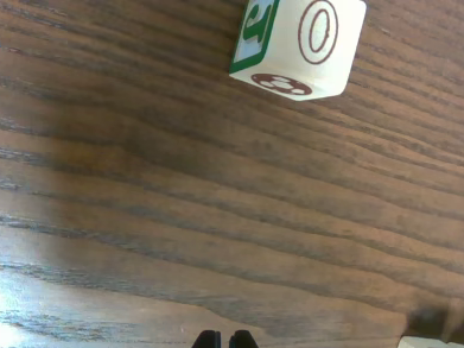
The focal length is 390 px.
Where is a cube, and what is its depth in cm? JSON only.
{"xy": [299, 33], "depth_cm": 11.6}
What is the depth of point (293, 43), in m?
0.12
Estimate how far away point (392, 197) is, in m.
0.18
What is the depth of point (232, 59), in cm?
13.9
